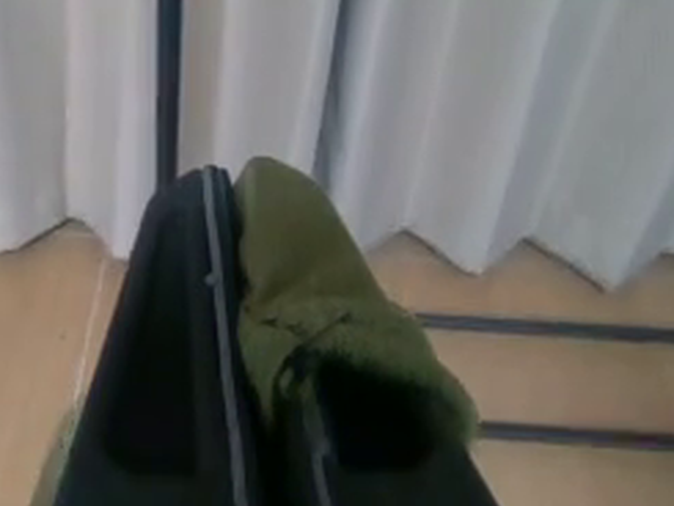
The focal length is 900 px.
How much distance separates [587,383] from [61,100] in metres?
0.757

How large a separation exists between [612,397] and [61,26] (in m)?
0.820

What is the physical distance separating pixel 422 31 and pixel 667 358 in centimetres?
55.8

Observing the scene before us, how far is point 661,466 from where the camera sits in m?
1.155

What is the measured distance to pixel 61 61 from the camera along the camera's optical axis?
1.040m

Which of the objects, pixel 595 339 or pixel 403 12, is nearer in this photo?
pixel 403 12

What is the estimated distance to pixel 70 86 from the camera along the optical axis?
1.070 metres

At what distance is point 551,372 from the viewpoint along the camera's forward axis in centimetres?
122.6

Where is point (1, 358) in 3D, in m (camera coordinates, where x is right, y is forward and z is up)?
(-0.436, 1.116, -0.138)

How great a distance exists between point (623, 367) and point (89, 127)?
2.469 feet

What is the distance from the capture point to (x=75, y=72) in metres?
1.049

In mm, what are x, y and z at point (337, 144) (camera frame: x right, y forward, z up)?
(-4, 1108, 133)

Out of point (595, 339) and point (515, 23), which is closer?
point (515, 23)

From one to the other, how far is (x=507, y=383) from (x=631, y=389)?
6.07 inches

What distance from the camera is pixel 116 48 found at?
0.992 m

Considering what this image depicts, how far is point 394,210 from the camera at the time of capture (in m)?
1.230

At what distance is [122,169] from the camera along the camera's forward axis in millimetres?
1108

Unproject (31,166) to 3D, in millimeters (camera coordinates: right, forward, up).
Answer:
(-399, 1124, 115)

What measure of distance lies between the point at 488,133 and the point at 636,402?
0.394 m

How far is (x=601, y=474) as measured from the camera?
1.134 m
